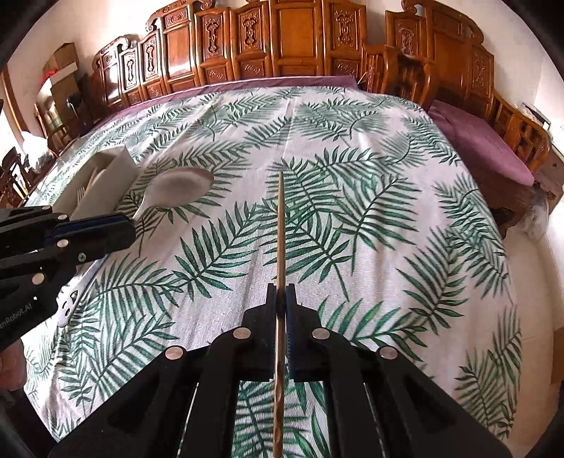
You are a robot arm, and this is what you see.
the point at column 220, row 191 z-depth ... 23.6cm
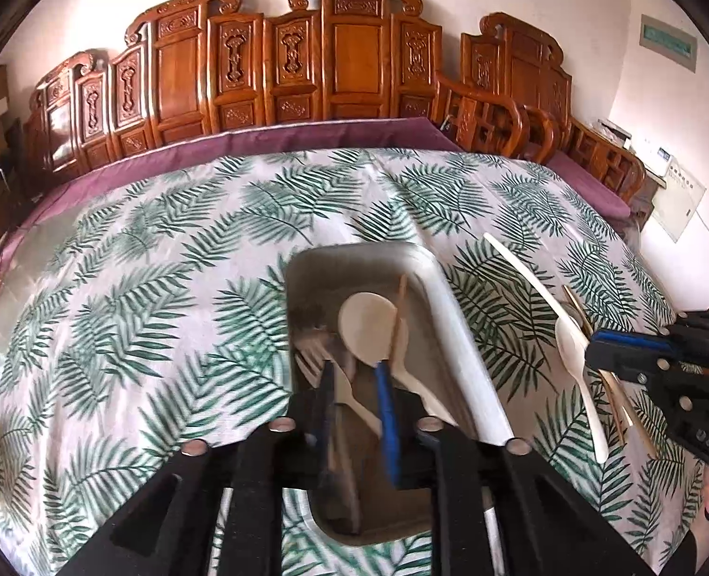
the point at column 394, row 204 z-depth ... 37.9cm
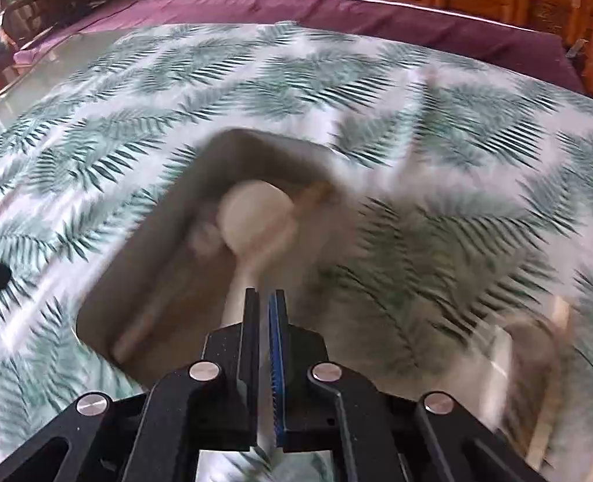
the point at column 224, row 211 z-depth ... 27.2cm
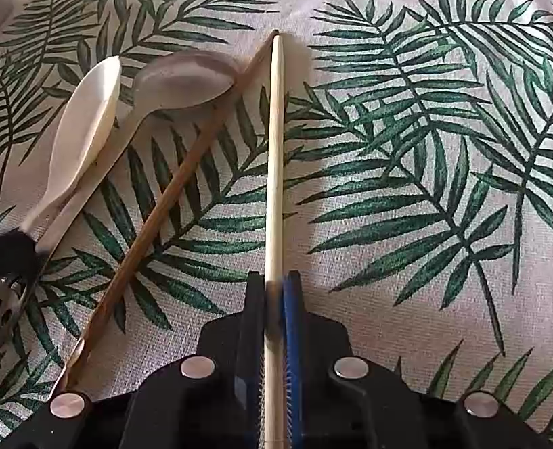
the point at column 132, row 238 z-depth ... 14.4cm
